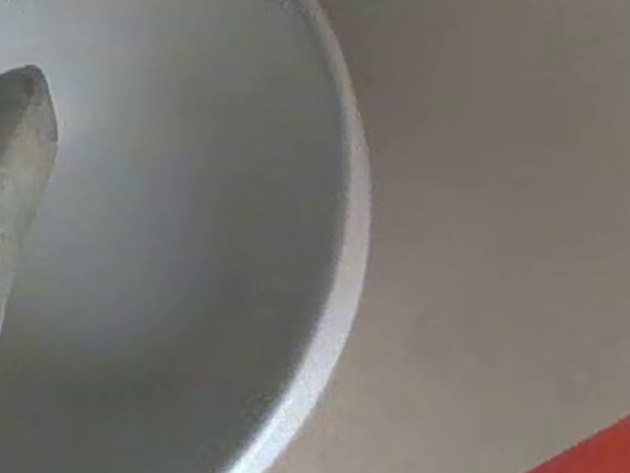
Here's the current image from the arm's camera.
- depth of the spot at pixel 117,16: 18.0 centimetres
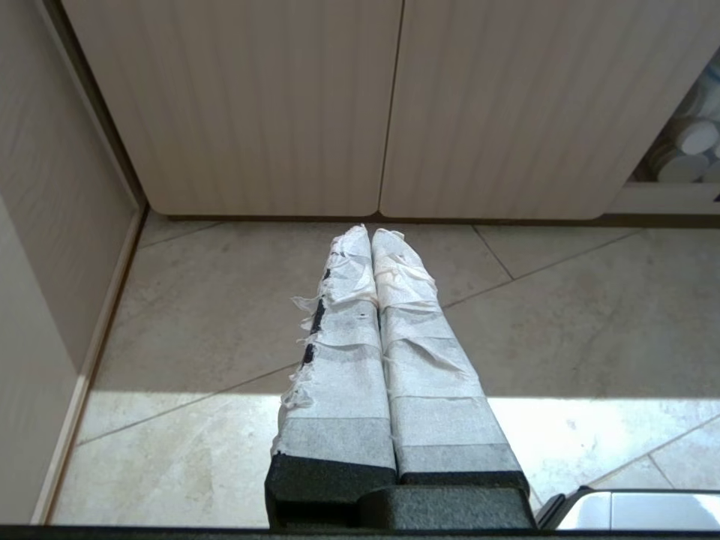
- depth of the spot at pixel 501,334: 85.9 centimetres
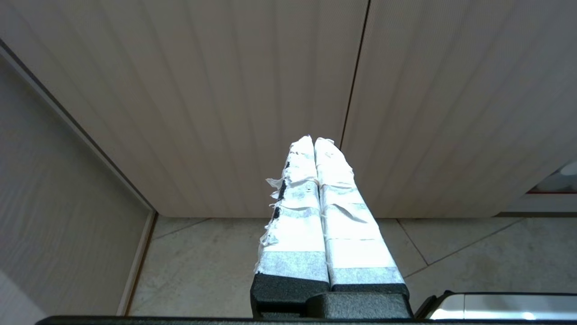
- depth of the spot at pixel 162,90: 40.0 centimetres
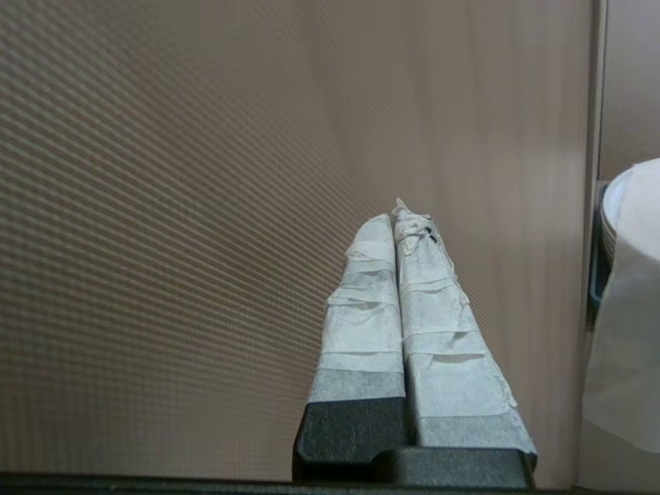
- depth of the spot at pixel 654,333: 47.3 centimetres
